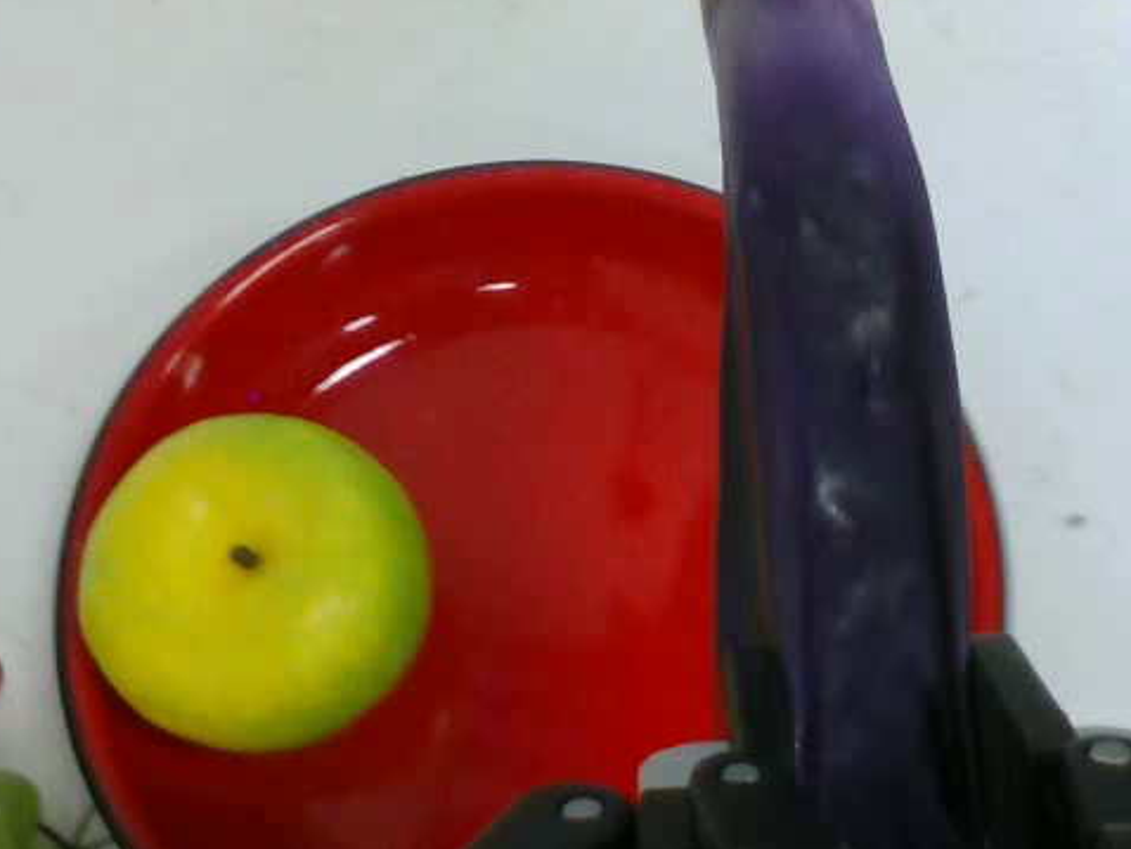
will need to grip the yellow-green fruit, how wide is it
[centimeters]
8 cm
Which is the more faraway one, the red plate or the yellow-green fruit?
the red plate
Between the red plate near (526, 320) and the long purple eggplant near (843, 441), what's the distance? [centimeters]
24 cm
